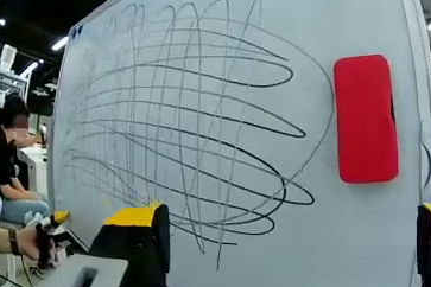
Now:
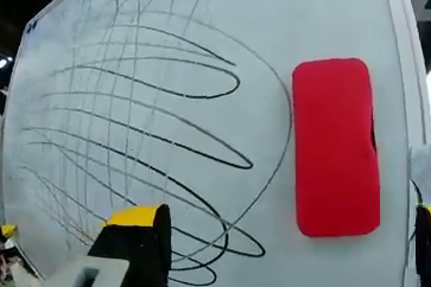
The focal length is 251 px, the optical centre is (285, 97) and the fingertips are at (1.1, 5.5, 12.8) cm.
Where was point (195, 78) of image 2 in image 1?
[256, 72]
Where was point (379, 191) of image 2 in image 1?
[397, 150]
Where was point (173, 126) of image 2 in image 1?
[240, 109]
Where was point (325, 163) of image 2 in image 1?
[358, 131]
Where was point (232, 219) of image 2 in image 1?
[289, 176]
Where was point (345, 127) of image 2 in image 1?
[371, 106]
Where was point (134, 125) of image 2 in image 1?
[205, 110]
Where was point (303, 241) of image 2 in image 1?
[345, 188]
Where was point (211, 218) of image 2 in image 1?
[273, 177]
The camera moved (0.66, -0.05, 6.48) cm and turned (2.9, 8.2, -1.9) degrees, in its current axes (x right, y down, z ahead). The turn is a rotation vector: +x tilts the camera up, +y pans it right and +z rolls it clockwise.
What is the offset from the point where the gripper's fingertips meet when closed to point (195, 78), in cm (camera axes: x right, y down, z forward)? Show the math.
In image 1: (256, 72)
Lens distortion: too large to triangulate
Depth by eye ≈ 20.2 cm
Right of the camera ≈ -7.6 cm
Down from the camera ≈ -1.5 cm
From the fingertips = (right, down, depth) - fingertips = (-7.6, -1.5, 20.2) - (1.1, 5.5, 12.8) = (-8.7, -7.0, 7.4) cm
If I closed now, would that point be between the fingertips? no
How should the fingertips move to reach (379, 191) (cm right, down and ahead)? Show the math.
In image 1: (397, 150)
Lens distortion: too large to triangulate
Depth by eye ≈ 13.6 cm
Right of the camera ≈ 5.6 cm
Down from the camera ≈ 5.7 cm
From the fingertips = (right, down, depth) - fingertips = (5.6, 5.7, 13.6) - (1.1, 5.5, 12.8) = (4.5, 0.2, 0.8) cm
If I closed now, would that point be between the fingertips? maybe
